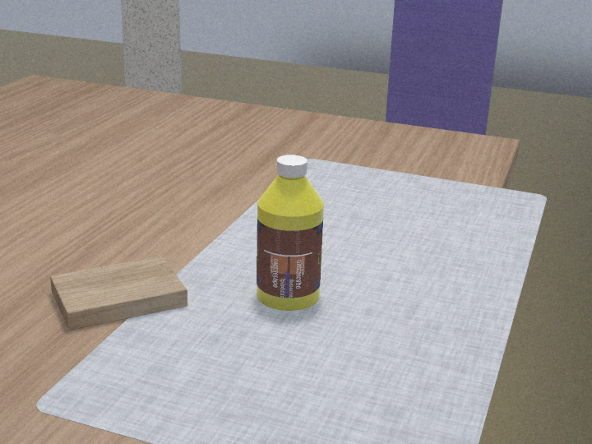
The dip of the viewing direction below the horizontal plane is 24 degrees.
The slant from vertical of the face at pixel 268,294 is 1 degree.
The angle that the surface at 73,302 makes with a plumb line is 90 degrees.
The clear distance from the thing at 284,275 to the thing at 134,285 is 7.4 cm.
